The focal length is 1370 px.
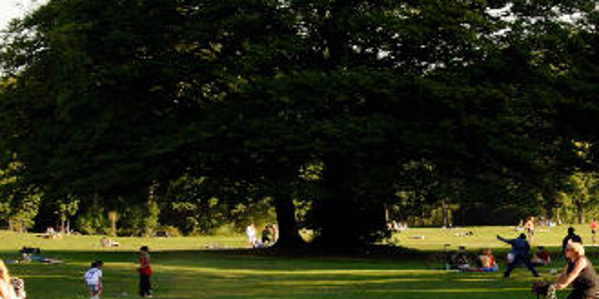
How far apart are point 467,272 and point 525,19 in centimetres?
1570

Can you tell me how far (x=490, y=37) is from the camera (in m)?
56.4

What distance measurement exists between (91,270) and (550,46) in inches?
1079

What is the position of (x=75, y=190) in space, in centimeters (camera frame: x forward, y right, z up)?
(5595, -885, -163)

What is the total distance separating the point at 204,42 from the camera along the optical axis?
5631 cm

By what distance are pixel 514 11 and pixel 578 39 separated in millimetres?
2952

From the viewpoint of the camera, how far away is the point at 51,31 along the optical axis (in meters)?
54.3

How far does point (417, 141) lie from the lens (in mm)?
53251

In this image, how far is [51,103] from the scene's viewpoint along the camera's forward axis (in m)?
57.0

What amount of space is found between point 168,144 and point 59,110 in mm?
5008

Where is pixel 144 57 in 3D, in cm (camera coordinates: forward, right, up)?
(5670, -623, 373)

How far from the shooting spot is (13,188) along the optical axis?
58232 millimetres

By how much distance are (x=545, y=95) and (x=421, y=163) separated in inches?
261

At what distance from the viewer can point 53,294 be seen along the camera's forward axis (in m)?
37.0

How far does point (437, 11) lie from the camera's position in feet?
178

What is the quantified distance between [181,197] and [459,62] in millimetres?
13654

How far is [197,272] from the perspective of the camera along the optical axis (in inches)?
1783

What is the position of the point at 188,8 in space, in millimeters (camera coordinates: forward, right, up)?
(56284, -4450, 5700)
